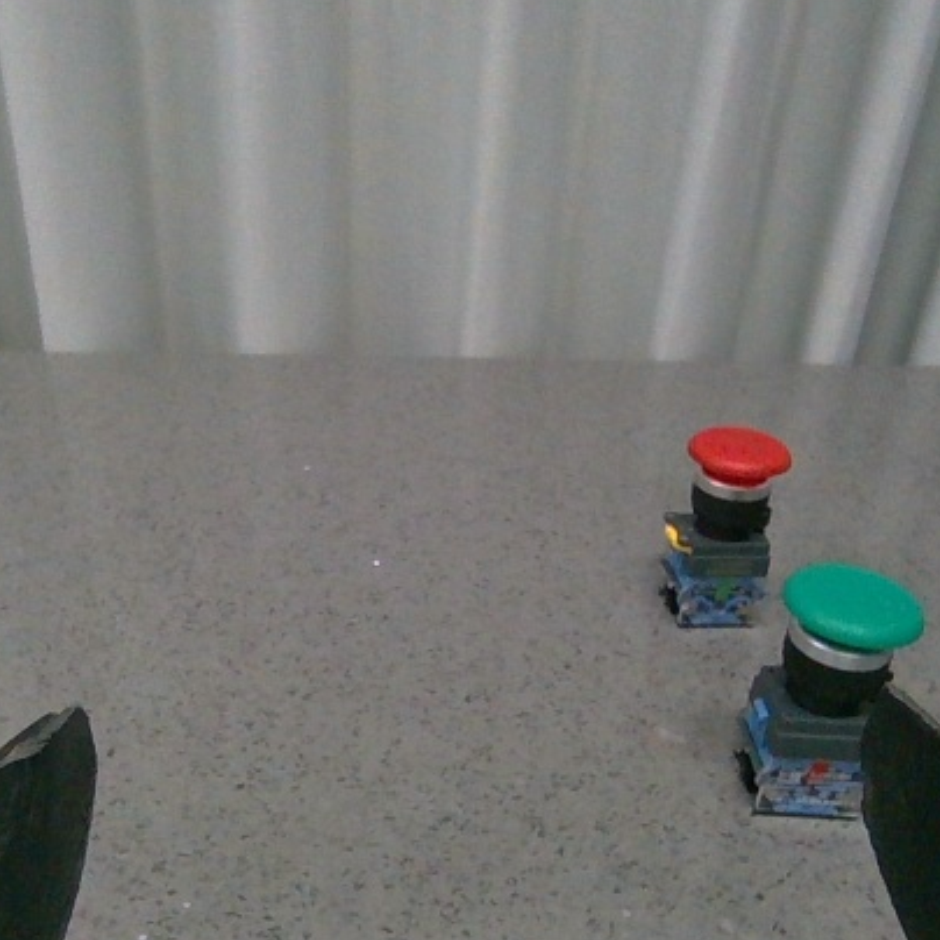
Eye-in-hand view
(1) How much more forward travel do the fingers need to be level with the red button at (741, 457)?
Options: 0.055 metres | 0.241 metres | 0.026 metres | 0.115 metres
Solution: 0.241 metres
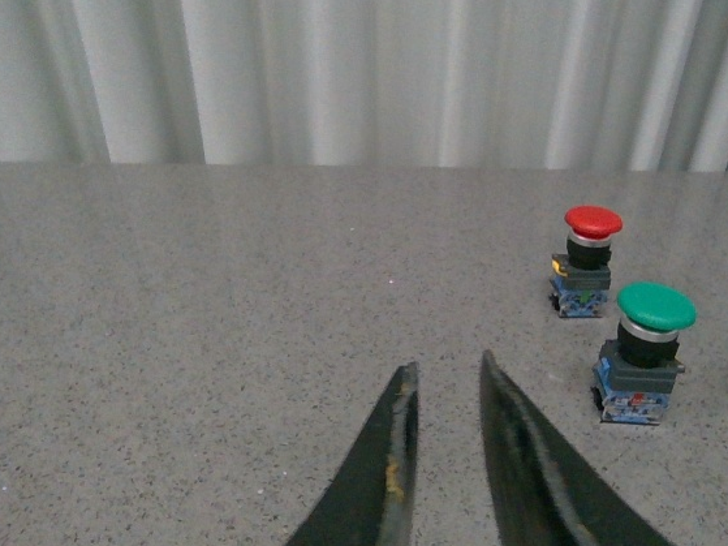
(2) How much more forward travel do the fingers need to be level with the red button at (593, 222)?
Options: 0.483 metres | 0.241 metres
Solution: 0.241 metres
